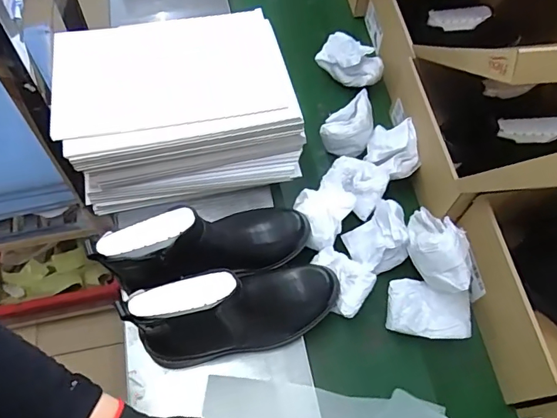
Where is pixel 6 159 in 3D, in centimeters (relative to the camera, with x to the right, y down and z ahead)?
(-47.3, -8.7, 79.9)

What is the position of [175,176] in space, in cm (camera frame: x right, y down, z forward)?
(-14.5, -4.6, 65.0)

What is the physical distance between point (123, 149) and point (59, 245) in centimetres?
68.7

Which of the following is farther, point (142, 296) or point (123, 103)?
point (123, 103)

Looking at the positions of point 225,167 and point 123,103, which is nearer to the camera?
point 225,167

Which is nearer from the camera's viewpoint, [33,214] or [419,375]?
[419,375]

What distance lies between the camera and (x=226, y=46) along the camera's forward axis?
2.315 ft

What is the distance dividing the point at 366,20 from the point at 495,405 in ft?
2.407

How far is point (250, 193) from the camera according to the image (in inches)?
28.13

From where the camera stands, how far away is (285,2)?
1.032 m

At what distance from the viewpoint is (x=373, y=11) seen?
0.912 metres

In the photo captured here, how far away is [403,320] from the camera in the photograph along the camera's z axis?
1.974ft

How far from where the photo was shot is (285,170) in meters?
0.686

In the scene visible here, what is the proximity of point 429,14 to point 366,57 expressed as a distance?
0.127m

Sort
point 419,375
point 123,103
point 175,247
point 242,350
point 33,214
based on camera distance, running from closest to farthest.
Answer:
point 175,247
point 242,350
point 419,375
point 123,103
point 33,214

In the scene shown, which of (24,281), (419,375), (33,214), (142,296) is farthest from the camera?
(24,281)

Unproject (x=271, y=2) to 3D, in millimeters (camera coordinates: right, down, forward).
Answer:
(-16, -459, 1031)

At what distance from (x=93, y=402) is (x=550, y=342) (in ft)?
1.959

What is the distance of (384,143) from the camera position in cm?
74.8

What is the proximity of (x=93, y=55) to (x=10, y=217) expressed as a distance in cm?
40.9

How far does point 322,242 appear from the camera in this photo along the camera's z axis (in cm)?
64.1

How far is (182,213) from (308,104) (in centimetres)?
45.4

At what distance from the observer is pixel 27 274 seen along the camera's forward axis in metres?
1.142
